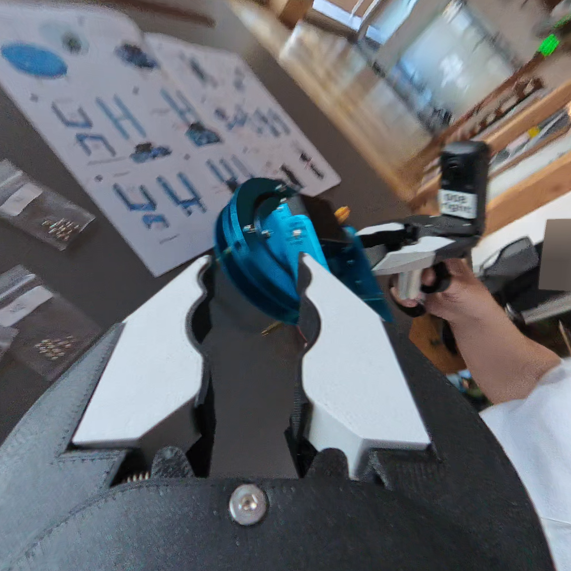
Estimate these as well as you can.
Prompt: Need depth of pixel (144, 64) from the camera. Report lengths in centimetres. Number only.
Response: 32.8

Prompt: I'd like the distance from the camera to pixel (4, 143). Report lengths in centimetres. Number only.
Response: 20.3

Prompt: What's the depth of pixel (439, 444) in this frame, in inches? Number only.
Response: 2.6

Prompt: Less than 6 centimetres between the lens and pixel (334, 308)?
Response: no

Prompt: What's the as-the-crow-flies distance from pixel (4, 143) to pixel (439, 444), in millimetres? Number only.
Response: 296

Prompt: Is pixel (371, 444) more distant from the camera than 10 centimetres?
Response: no

